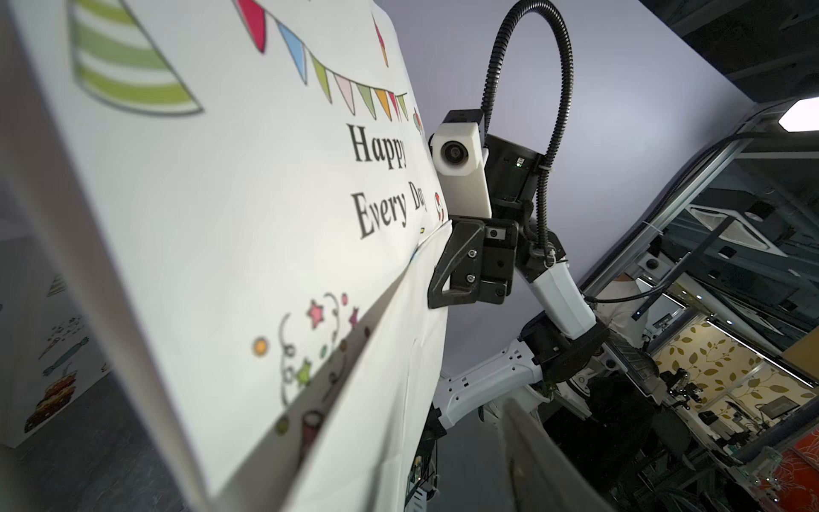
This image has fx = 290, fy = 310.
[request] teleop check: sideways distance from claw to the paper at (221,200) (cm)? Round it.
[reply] left 3 cm
